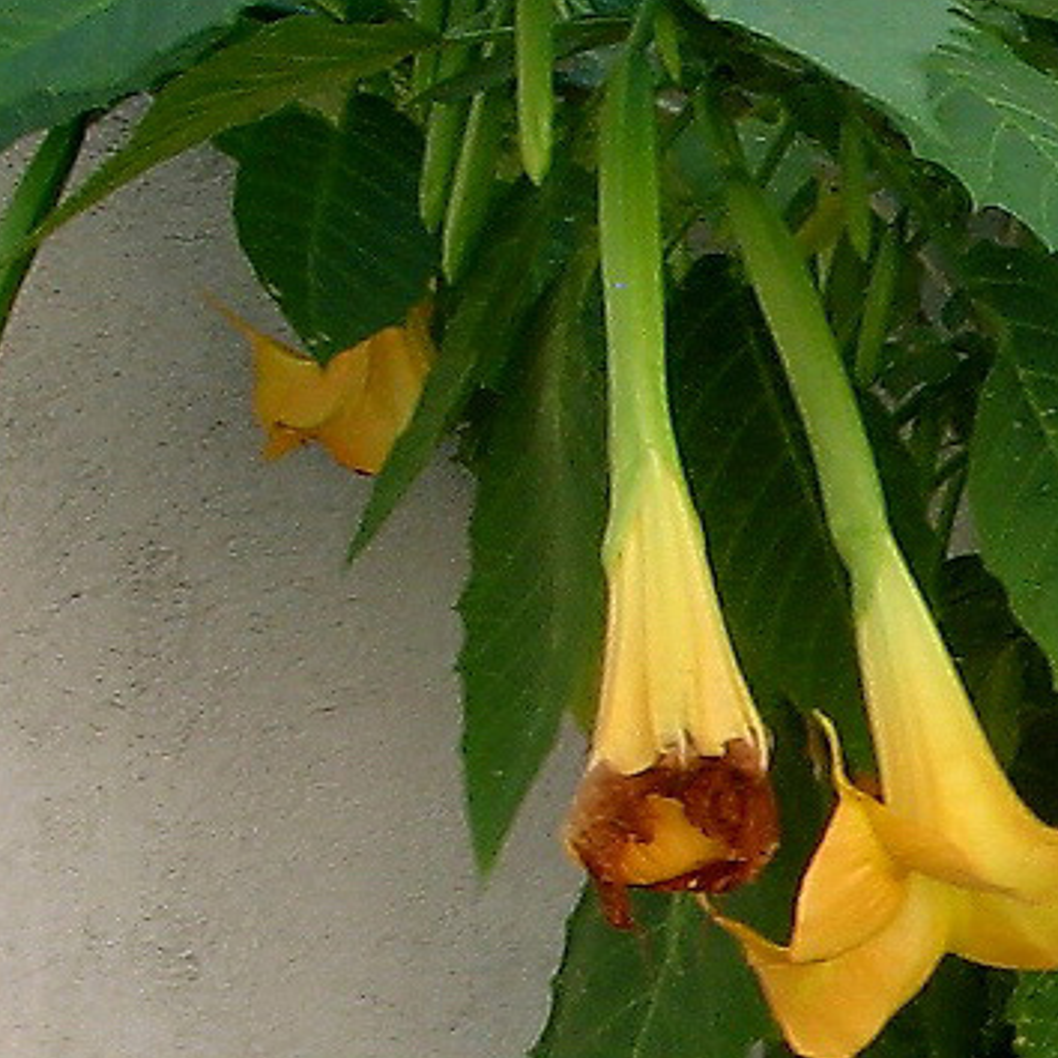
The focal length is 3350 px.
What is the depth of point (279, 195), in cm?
113.5
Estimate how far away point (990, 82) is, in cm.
87.6
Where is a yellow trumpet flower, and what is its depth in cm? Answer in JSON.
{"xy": [945, 850], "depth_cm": 89.5}
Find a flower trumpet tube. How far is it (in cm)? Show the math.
Pixel: (661, 596)
Edges: (626, 49), (679, 883)
Apparent span = √((679 - 626)² + (883 - 49)²) = 836 px
Actual span ≈ 21.6 cm
Depth = focal length · actual span / apparent span = 3350 · 21.6 / 836 = 86.6 cm
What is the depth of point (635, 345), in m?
0.884
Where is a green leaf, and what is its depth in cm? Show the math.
Pixel: (533, 563)
Edges: (485, 868), (581, 258)
Apparent span = √((581 - 485)² + (868 - 258)²) = 618 px
Actual span ≈ 18.8 cm
Depth = focal length · actual span / apparent span = 3350 · 18.8 / 618 = 101.9 cm
